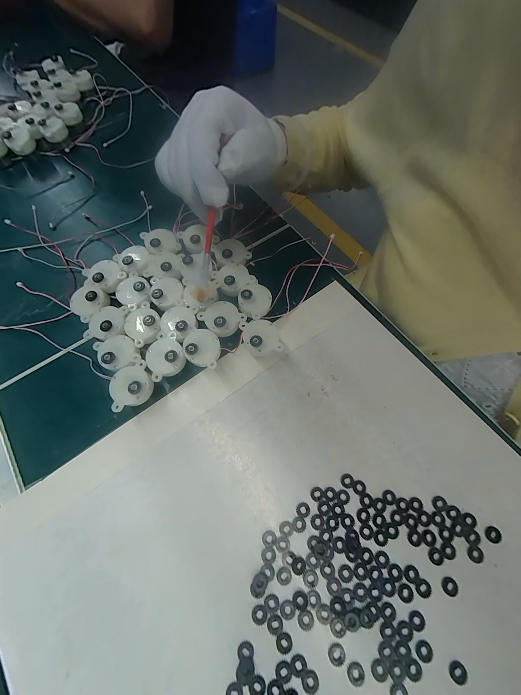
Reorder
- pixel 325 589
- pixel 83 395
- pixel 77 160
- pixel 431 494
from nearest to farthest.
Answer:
pixel 325 589, pixel 431 494, pixel 83 395, pixel 77 160

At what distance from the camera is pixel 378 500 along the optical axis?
206 mm

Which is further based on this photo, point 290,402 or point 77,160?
point 77,160

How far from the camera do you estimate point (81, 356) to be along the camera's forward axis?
0.829ft

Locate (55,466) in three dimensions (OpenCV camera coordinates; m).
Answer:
(-0.170, 0.099, 0.217)

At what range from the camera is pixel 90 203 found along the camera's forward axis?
32.9 cm

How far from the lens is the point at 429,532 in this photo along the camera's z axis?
0.197m

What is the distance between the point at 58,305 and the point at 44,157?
0.258m

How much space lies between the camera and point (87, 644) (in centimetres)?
17.3

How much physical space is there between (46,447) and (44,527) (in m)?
0.060

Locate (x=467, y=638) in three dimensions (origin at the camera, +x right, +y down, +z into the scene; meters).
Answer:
(0.137, 0.194, 0.174)

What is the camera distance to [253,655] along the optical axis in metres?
0.171

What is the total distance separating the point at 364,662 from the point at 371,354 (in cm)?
21.5

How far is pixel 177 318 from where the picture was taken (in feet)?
0.791

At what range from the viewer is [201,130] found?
0.178 m

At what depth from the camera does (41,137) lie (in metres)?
0.354

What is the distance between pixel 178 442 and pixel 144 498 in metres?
0.048

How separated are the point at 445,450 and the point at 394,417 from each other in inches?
1.78

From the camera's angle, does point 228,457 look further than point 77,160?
No

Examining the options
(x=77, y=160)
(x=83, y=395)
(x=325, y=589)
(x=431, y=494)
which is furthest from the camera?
(x=77, y=160)

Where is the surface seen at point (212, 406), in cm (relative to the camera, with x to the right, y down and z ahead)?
(-4.3, 5.3, 23.4)

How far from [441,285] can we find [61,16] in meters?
0.810

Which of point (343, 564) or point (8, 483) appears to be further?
point (8, 483)
